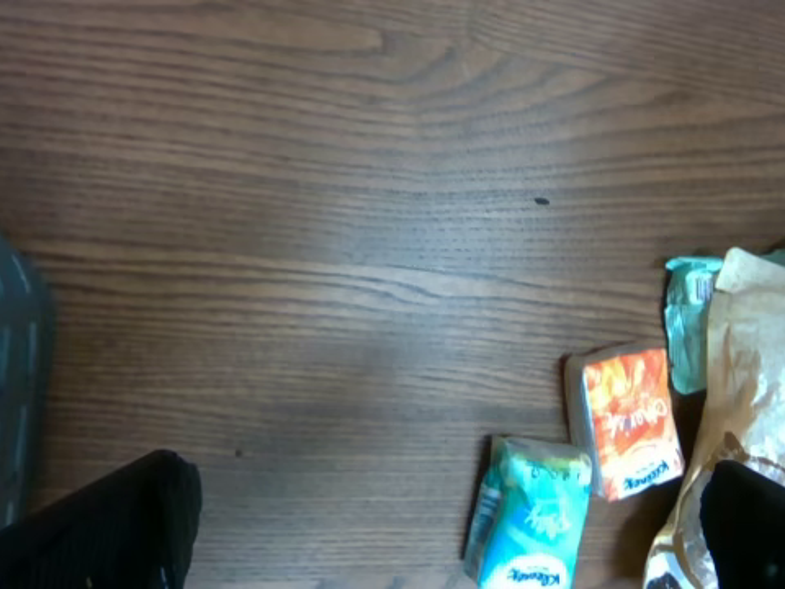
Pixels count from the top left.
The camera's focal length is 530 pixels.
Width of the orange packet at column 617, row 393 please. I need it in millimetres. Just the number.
54

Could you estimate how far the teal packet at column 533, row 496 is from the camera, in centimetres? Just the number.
25.7

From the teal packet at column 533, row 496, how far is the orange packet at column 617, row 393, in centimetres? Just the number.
6.8

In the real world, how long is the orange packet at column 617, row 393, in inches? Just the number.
3.0

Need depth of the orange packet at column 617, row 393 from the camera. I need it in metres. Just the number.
0.276

